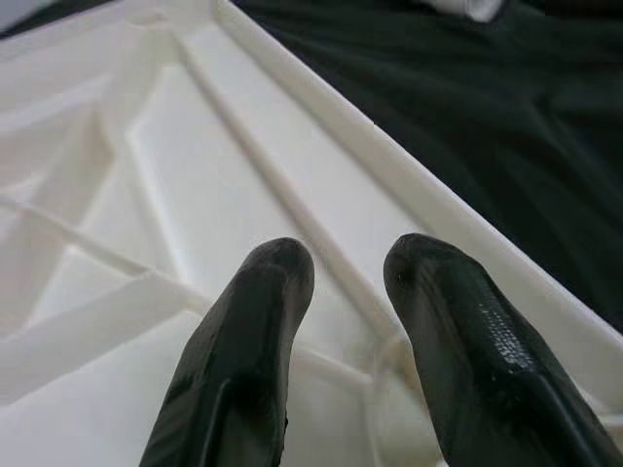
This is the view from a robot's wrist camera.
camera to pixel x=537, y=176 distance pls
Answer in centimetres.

20.0 centimetres.

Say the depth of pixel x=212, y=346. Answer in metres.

0.060 metres.

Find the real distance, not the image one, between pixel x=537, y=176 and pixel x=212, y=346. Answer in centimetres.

19.4 centimetres.

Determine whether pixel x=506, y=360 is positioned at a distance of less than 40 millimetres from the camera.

No.

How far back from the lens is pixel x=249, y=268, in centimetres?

7.7 centimetres.

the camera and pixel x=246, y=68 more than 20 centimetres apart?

Yes.

